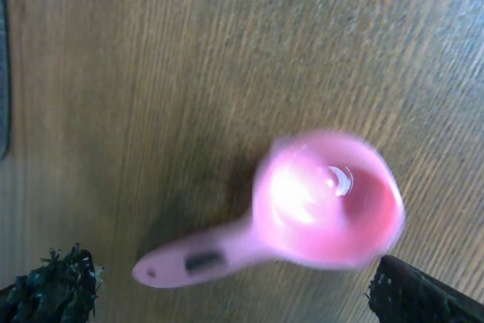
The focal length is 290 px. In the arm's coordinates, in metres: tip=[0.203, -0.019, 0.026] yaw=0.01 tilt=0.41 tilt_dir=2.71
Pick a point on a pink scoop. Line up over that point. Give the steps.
Pink scoop: at (323, 222)
Spot straight below the gripper: (266, 223)
Error right in the image ≈ 0.023 m
Error up in the image ≈ 0.006 m
Image right, in the arm's axes = (cos(yaw), sin(yaw)) = (cos(0.01), sin(0.01)) = (1.000, 0.010)
Image up, in the arm's axes = (-sin(yaw), cos(yaw)) = (-0.010, 1.000)
Move = error right * image right + error up * image up = 0.023 * (1.000, 0.010) + 0.006 * (-0.010, 1.000) = (0.023, 0.006) m
Target = tip + move = (0.203, -0.019) + (0.023, 0.006) = (0.226, -0.013) m
Distance to move = sqrt(0.023^2 + 0.006^2) = 0.024 m
Lined up before moving (within 0.02 m)? 0.024 >= 0.02, so no
